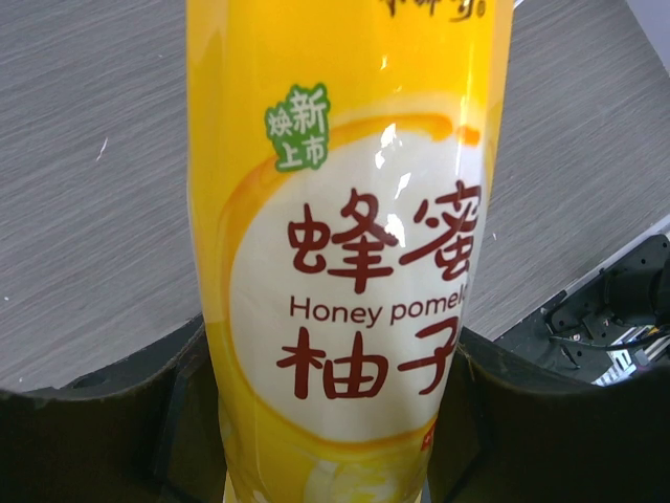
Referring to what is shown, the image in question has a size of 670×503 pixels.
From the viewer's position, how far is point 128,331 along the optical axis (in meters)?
0.38

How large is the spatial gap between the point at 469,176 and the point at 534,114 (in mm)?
504

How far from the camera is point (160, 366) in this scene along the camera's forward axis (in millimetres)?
88

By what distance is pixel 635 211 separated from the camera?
51.3 cm

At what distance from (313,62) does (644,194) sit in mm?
606

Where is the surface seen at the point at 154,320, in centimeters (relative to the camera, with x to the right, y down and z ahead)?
(-17.1, 6.2, 38.5)

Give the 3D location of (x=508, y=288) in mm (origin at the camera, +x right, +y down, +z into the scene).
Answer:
(195, 40, 463)

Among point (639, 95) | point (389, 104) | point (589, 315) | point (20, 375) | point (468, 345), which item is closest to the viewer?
point (389, 104)

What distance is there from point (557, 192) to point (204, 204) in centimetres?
51.1

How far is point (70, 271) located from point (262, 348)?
1.232ft

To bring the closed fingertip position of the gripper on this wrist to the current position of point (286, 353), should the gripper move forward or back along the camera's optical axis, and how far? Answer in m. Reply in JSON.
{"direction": "back", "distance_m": 0.072}

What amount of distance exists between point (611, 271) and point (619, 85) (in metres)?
0.25

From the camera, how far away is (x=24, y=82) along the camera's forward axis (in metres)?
0.39

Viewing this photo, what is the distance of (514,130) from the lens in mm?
490

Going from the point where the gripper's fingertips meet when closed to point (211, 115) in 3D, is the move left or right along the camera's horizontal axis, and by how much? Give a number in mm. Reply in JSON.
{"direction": "left", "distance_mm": 18}

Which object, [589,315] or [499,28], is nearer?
[499,28]

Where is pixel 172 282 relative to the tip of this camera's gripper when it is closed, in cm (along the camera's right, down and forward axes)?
(-15.3, 0.9, 24.3)

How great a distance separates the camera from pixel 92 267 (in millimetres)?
380

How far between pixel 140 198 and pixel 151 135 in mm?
64

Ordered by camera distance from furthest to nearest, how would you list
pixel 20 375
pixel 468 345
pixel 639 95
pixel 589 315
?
pixel 639 95 > pixel 589 315 > pixel 20 375 > pixel 468 345

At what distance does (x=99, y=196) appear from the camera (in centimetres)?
38.8

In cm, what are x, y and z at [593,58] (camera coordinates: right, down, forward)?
(33.3, -25.3, 52.7)

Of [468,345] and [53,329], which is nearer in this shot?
[468,345]

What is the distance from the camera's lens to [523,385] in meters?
0.03

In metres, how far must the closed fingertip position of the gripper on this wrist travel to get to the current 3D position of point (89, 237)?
0.33

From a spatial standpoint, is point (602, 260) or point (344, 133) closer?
point (344, 133)

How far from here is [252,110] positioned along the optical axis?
67 mm
